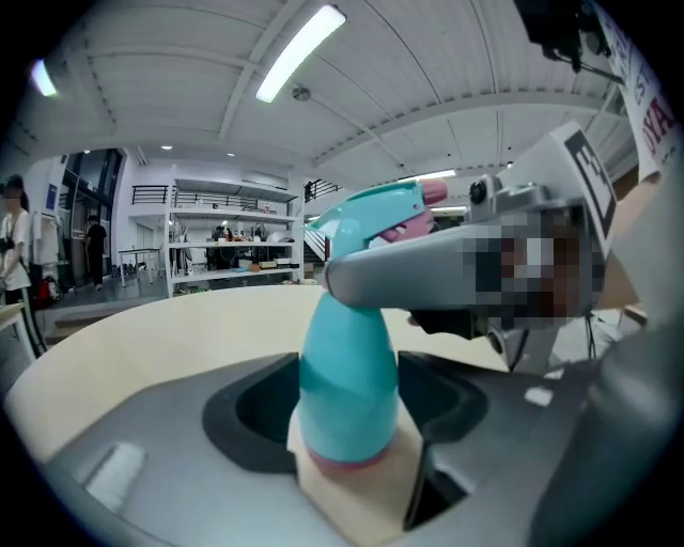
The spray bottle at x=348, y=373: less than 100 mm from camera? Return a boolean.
True
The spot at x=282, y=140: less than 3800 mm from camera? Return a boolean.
True
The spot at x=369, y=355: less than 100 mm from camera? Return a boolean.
True
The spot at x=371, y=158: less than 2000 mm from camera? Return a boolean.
False
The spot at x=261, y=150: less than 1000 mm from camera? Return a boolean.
False
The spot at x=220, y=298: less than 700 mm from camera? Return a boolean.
True
